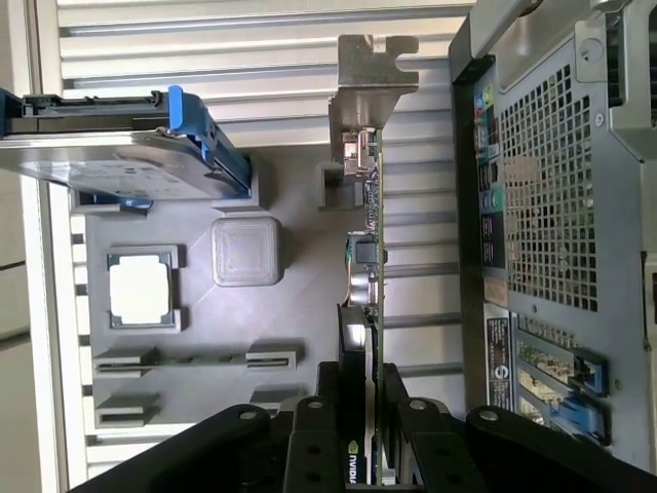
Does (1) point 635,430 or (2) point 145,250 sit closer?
(1) point 635,430

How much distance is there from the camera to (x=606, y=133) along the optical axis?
0.519 feet

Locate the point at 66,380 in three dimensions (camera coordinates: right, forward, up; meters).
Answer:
(-0.205, 0.312, -0.101)

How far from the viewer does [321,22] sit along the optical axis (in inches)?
12.20

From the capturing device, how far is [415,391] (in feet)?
1.030

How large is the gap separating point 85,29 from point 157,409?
29.7 centimetres

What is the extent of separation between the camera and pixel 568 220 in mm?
187

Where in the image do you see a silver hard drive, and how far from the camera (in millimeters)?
[114,169], 201 millimeters

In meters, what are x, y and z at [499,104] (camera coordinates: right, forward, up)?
(0.106, 0.251, 0.091)

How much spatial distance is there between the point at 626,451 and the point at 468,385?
0.476ft

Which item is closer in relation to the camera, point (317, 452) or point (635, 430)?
point (317, 452)

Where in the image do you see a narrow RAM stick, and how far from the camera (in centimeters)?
(196, 359), 30.3 centimeters

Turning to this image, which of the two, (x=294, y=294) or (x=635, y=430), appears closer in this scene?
(x=635, y=430)

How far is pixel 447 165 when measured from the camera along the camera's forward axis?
0.312m

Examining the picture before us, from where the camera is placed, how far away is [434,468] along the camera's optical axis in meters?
0.081

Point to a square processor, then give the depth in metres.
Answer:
(140, 289), 0.290 metres

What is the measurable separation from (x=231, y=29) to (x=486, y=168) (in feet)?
0.715

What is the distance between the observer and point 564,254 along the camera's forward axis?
19.2 centimetres

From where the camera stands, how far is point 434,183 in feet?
1.023

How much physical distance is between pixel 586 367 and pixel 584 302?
2.8cm
